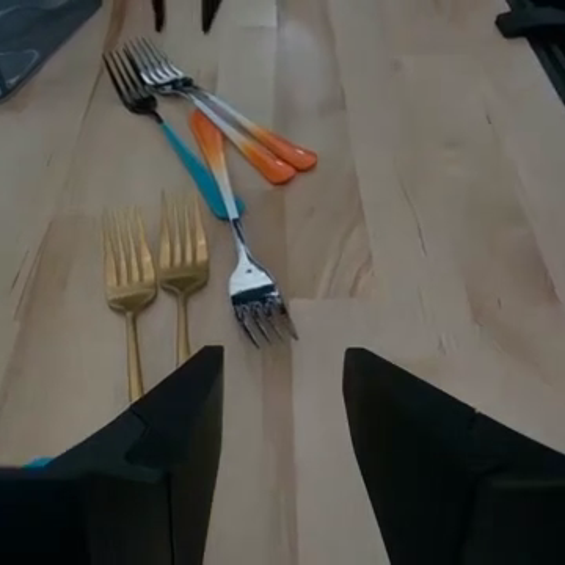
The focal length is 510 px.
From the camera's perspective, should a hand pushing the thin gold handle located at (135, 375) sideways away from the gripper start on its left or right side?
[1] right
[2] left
1
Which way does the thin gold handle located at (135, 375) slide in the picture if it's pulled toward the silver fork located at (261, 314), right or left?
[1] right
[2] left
1
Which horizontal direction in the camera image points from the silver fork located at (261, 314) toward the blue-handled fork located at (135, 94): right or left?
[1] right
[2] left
2
